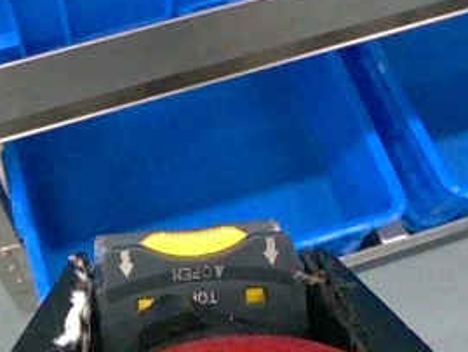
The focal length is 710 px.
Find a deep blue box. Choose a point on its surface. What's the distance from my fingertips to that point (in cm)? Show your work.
Where the fingertips would meet: at (201, 280), depth ≈ 10.0 cm
Deep blue box: at (315, 136), depth ≈ 95.0 cm
Ahead = object depth − fingertip depth = 95.0 − 10.0 = 85.0 cm
Right of the fingertips ≈ 22.8 cm
Down from the fingertips ≈ -0.2 cm
Straight-line distance = √(ahead² + right² + down²) = √(85.0² + 22.8² + (-0.2)²) = 88.0 cm
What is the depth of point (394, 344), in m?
0.076
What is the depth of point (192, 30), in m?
0.445
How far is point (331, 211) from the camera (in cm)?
92.0
